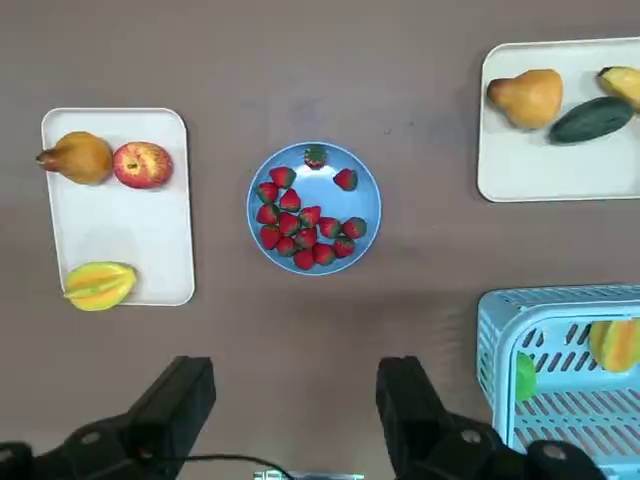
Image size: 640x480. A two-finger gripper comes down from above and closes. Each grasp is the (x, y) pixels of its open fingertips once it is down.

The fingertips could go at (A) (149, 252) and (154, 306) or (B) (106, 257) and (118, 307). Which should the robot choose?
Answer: B

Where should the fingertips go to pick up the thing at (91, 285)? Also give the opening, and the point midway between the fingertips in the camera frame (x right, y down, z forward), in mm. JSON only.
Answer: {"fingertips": [[101, 255], [107, 311]], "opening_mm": 90, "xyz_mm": [-341, 62, 599]}

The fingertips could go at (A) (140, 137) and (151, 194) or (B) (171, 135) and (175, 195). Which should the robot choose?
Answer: A

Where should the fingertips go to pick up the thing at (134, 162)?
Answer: [[142, 135], [147, 195]]

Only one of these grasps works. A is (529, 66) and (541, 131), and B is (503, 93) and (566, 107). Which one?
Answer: A

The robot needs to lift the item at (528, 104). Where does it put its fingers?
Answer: [[521, 68], [537, 133]]

